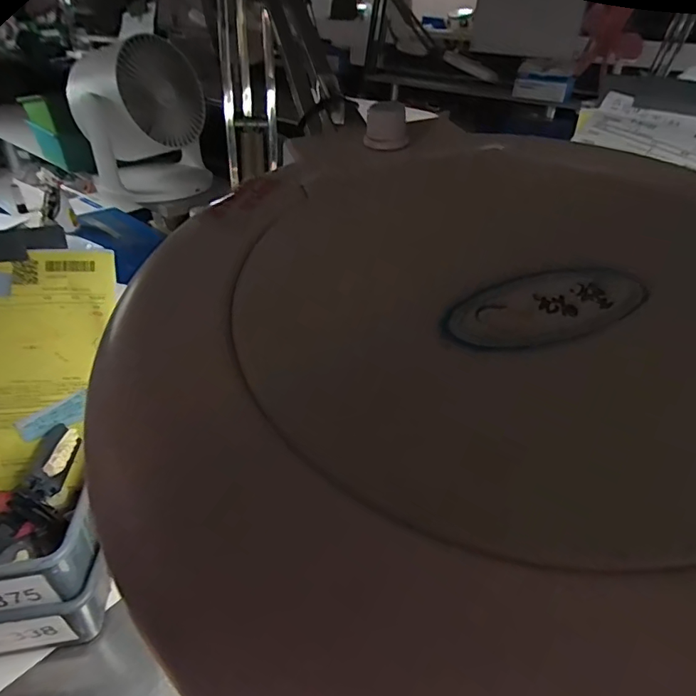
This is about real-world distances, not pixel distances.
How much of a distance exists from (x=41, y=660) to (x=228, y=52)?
1.918 ft

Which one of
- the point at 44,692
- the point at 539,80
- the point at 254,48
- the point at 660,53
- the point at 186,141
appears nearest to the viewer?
the point at 44,692

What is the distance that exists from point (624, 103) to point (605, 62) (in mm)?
1528

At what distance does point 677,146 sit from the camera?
401mm

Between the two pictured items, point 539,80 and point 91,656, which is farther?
point 539,80

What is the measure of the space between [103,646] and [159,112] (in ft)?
2.171

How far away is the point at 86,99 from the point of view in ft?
2.281

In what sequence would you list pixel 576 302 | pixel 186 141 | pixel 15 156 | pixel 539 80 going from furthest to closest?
pixel 539 80
pixel 15 156
pixel 186 141
pixel 576 302

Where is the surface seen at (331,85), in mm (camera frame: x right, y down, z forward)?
(-9, -138, 255)

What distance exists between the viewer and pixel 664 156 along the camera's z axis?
406 millimetres

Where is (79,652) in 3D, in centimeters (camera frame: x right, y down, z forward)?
(-19.1, 21.6, 34.3)

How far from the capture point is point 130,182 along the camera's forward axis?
778 millimetres

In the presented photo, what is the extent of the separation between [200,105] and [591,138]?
58.2 cm

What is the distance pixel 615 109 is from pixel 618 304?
0.423 m

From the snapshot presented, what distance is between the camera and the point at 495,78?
6.151 feet

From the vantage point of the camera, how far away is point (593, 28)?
1.619 metres

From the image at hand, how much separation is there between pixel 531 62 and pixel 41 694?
2137 millimetres

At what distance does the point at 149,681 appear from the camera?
1.084ft

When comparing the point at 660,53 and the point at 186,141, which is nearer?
the point at 186,141

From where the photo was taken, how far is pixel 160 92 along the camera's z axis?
2.251 ft

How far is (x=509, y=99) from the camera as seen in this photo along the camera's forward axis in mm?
1894

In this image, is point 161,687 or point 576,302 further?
point 161,687

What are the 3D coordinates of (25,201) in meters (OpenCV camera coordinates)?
(-0.684, -0.311, 1.028)
